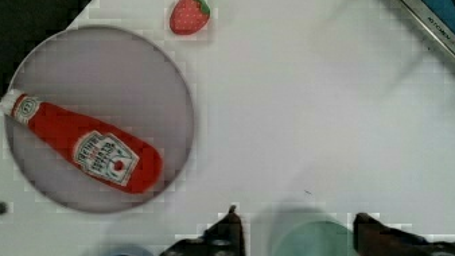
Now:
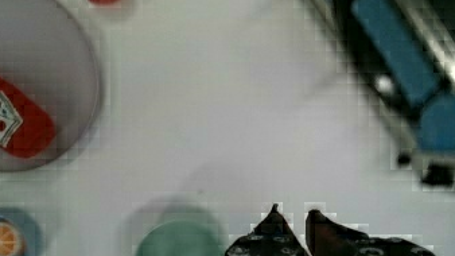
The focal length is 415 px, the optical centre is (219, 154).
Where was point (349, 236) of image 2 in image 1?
on the gripper
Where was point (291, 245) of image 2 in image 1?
on the gripper
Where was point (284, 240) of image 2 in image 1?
on the gripper
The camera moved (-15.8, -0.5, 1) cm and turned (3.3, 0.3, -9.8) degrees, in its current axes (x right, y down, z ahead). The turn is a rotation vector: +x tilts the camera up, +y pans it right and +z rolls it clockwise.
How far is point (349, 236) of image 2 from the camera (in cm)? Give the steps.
Match in image 1: it moves with the camera, so can't triangulate
Depth ≈ 14.4 cm
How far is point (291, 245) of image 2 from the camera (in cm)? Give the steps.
Match in image 1: it moves with the camera, so can't triangulate
Depth ≈ 12.9 cm
